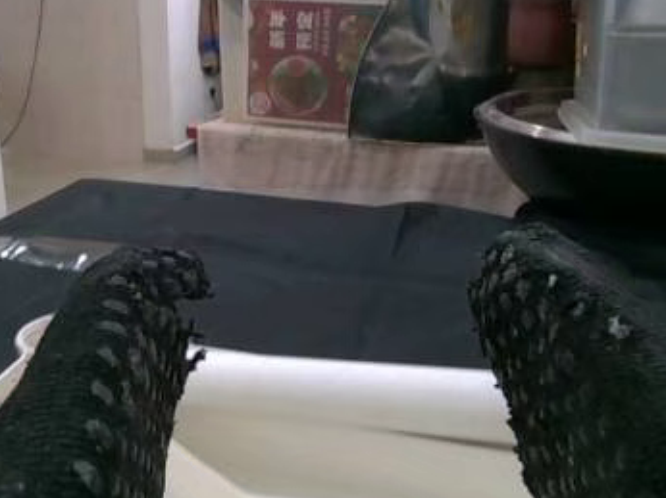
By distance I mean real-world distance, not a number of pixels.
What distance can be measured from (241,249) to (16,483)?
60.1 centimetres

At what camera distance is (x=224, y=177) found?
1.145 metres

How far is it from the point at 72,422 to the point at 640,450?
48 mm

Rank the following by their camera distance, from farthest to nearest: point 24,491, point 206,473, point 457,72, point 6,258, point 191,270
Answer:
point 457,72
point 6,258
point 206,473
point 191,270
point 24,491

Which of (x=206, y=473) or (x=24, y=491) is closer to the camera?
(x=24, y=491)

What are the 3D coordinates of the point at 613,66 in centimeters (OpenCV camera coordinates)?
(23.7, -15.6, 68.2)

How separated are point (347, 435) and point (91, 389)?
29.5 centimetres

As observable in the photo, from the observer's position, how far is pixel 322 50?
3.540 feet

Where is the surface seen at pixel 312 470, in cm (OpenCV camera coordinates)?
(-1.0, 9.8, 35.1)

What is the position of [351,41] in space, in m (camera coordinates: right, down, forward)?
(0.024, -0.284, 1.064)

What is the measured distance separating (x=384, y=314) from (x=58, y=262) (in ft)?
0.888

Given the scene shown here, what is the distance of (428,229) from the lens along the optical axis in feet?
2.354

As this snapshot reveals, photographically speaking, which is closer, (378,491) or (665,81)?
(378,491)

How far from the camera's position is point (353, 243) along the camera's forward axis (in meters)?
0.675

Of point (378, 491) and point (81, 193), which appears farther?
point (81, 193)

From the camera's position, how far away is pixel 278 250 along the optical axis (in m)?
0.655

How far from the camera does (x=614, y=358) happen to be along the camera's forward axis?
0.245ft

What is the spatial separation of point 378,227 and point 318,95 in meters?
0.442

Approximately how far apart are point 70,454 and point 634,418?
0.156ft

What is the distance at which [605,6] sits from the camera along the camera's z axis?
0.675 meters

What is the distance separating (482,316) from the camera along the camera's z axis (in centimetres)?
10.2

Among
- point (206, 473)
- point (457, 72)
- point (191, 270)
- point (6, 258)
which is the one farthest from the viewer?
point (457, 72)

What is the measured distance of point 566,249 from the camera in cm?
9.4
